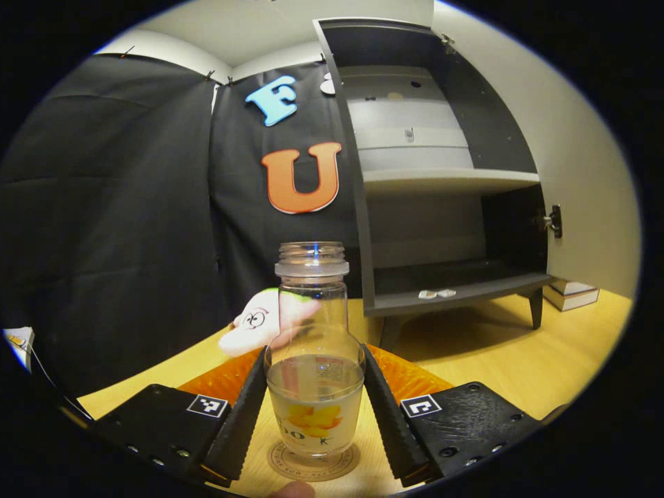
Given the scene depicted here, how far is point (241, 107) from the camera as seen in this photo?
749mm

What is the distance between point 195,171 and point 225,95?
514 millimetres

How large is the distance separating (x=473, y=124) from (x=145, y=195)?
1.002 meters

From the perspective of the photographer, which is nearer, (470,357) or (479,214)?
(470,357)

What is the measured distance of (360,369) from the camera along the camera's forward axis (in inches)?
4.09

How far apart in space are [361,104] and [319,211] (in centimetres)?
41.5

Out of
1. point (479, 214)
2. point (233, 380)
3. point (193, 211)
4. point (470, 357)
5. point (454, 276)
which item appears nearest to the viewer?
point (233, 380)

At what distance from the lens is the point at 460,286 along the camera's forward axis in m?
0.324

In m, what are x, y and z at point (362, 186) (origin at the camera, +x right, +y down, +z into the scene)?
(0.040, -0.090, 0.269)

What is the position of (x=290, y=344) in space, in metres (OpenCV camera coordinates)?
(-0.021, 0.056, 0.103)

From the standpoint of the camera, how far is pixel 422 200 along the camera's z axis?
19.87 inches

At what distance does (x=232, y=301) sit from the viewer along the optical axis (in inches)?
31.66

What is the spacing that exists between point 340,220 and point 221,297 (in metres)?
0.574

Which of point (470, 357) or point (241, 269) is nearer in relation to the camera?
point (470, 357)

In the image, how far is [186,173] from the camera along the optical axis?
25.51 inches

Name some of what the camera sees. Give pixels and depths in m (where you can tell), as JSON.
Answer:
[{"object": "bottle", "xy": [313, 359], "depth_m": 0.097}, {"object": "coaster", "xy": [313, 465]}, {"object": "cabinet", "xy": [434, 172], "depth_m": 0.255}]

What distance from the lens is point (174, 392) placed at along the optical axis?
0.189 feet

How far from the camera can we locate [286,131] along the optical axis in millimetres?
735
